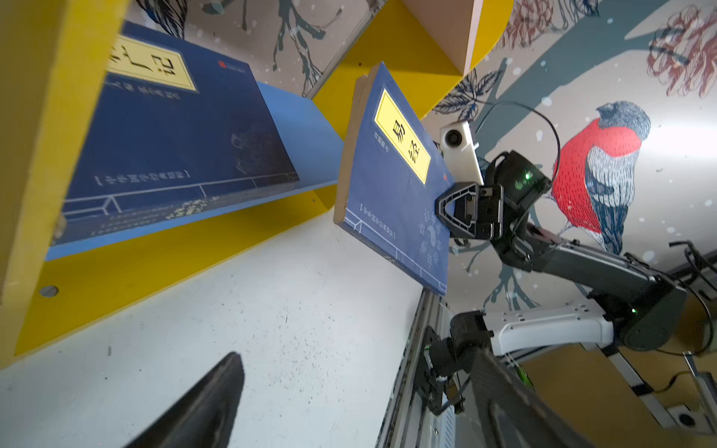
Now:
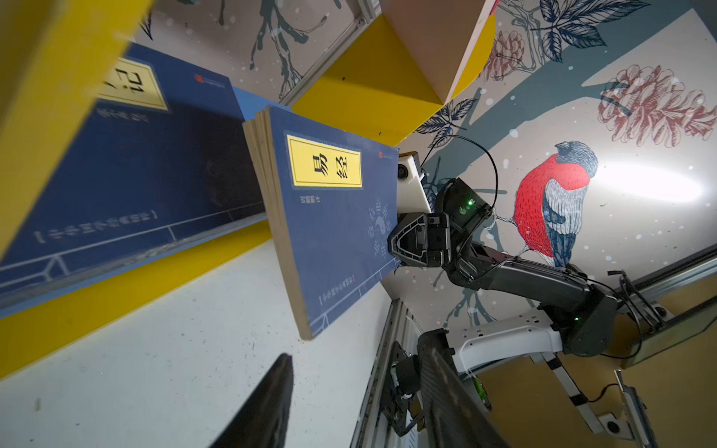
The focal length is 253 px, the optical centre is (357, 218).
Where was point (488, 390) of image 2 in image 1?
[534, 380]
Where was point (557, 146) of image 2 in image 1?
[599, 109]
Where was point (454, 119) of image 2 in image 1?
[478, 94]
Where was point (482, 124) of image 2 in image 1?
[510, 97]
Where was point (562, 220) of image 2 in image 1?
[610, 190]
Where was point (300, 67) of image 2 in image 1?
[319, 63]
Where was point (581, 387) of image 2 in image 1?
[644, 376]
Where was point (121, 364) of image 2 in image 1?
[173, 325]
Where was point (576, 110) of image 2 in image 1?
[619, 66]
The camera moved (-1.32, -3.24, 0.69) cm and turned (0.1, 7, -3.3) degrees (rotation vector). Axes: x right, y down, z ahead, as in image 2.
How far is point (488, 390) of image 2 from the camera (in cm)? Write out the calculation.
Match in image 1: (534, 380)
Lens distortion: small, but non-square pixels can throw off triangulation
Depth by eye ≈ 88.6 cm
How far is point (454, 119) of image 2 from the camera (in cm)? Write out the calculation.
Match in image 1: (478, 94)
Lens distortion: small, but non-square pixels can throw off triangulation
Depth by eye ≈ 72.0 cm
